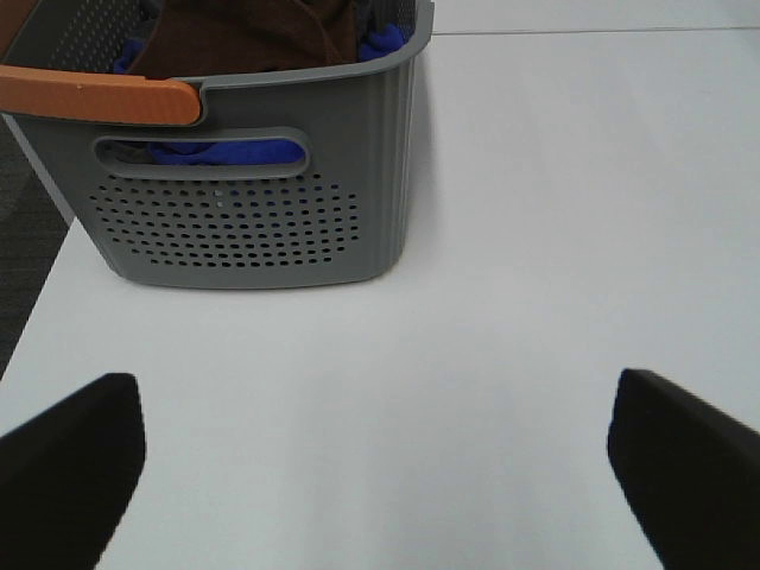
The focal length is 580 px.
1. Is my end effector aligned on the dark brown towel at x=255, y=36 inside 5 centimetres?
nope
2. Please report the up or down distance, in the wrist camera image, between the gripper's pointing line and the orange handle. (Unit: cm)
Should be 4.4 centimetres up.
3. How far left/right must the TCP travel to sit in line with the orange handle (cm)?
14.0 centimetres left to line up with the orange handle.
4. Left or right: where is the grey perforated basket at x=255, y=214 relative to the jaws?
The grey perforated basket? left.
